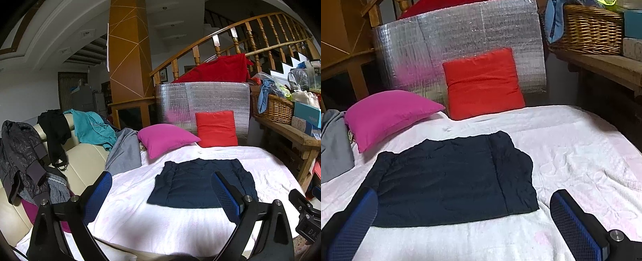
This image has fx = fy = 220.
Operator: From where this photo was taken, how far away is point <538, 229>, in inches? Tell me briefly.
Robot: 16.3 inches.
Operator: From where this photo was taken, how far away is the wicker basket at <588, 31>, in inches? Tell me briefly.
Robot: 29.6 inches.
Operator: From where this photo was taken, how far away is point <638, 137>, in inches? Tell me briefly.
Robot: 30.8 inches.
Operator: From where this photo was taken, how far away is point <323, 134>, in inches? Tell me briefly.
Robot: 32.0 inches.
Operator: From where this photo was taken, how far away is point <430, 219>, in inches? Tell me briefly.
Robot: 18.2 inches.
